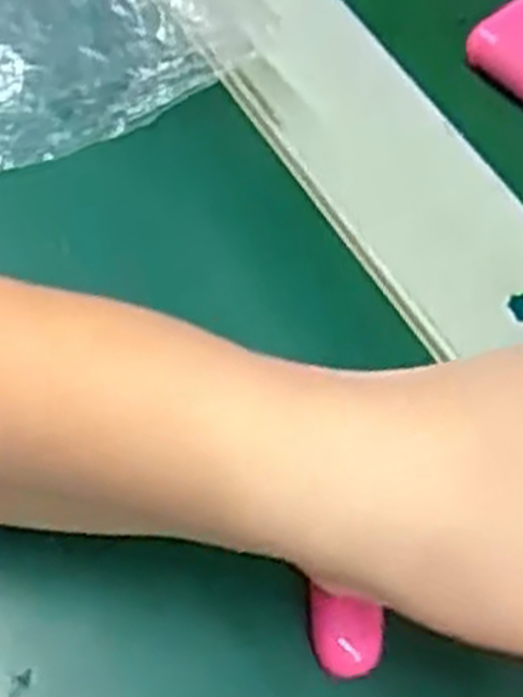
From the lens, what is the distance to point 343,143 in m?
0.314

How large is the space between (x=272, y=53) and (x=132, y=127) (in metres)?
0.045

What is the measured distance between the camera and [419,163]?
30.7 centimetres

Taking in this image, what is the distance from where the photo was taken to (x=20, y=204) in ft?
1.021

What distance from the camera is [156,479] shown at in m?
0.192

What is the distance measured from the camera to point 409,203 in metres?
0.308

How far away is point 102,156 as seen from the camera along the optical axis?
1.031 feet

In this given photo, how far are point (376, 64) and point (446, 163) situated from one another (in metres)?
0.035

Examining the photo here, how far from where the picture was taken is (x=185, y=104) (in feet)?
1.039

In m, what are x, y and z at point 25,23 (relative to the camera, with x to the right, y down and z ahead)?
(-0.071, -0.098, 0.322)

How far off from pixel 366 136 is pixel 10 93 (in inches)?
4.09

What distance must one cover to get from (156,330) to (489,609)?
0.078 m

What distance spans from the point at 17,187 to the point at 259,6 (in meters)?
0.085

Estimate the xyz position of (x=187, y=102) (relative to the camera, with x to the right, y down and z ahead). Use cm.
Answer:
(-2.2, -7.2, 31.7)

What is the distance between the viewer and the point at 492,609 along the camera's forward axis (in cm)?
18.9

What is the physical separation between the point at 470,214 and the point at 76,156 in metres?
0.112

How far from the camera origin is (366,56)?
31.3cm

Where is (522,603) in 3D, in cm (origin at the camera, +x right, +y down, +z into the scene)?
(4.3, 4.2, 18.8)
